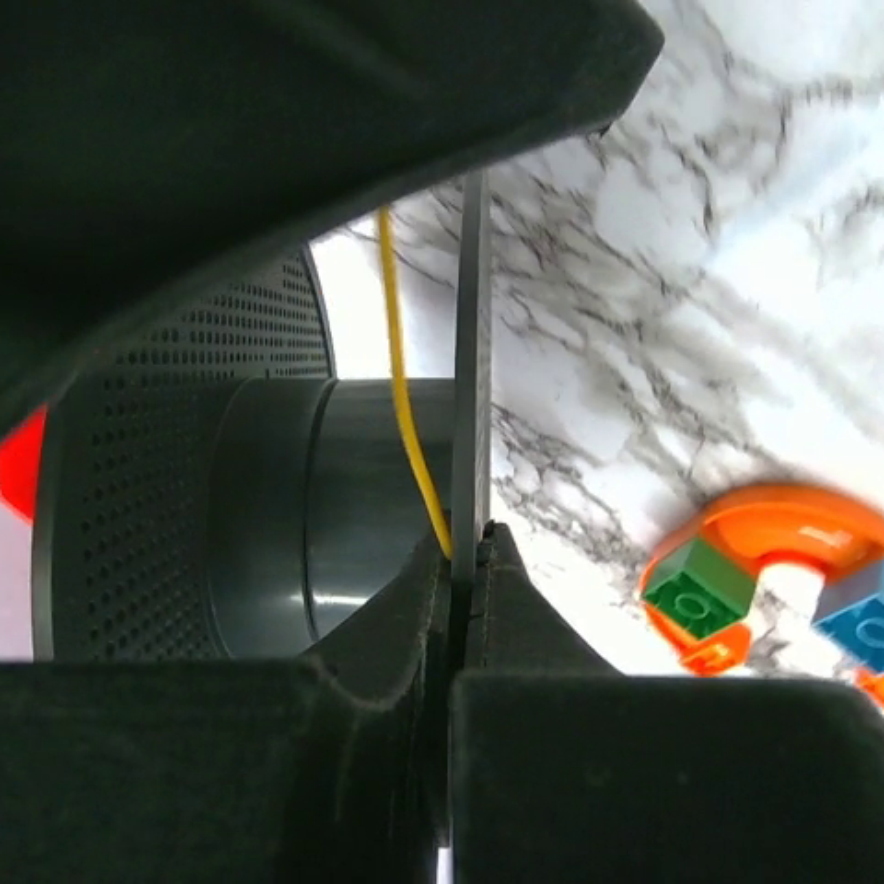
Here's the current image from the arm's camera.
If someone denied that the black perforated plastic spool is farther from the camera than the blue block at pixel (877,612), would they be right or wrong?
right

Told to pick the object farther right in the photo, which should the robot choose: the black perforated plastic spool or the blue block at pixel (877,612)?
the blue block

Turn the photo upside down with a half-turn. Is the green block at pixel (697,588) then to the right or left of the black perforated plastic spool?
left

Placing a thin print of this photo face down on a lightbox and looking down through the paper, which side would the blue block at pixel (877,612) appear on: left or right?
left

